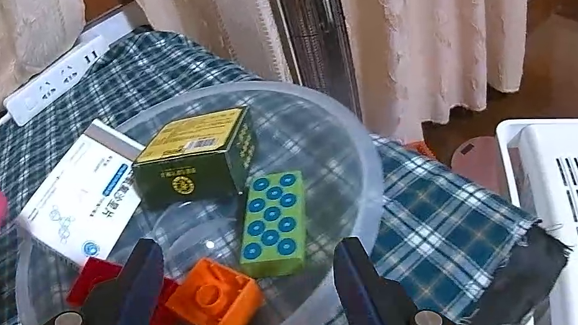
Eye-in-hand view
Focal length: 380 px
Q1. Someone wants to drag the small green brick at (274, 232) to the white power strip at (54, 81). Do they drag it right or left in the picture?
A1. Left.

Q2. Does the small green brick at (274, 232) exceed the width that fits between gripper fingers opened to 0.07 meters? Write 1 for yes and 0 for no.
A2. 0

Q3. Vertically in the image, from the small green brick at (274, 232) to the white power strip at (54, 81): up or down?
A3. Up.

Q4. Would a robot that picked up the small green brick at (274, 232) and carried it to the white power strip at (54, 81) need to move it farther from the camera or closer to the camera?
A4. Farther.

